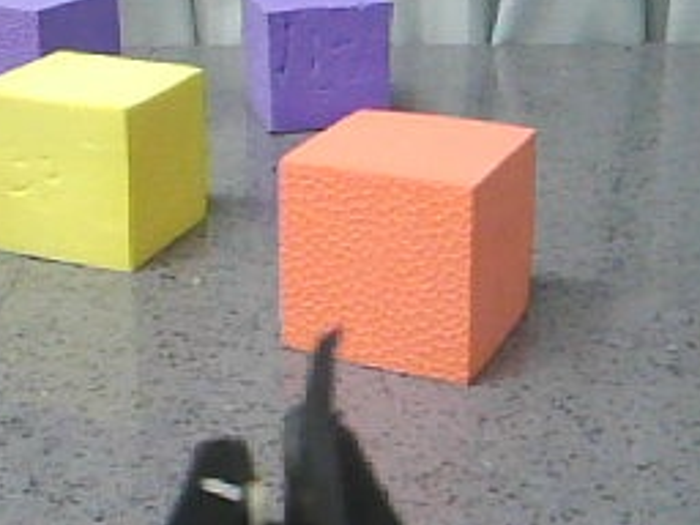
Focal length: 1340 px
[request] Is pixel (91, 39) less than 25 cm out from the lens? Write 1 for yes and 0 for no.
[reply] 0
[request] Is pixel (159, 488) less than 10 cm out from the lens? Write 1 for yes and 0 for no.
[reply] 0
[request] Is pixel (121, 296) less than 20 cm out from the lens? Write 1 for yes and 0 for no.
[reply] 0
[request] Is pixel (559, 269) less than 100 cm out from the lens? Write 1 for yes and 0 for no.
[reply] 1
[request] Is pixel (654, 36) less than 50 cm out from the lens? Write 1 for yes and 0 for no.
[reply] 0
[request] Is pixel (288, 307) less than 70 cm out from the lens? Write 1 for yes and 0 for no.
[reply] 1
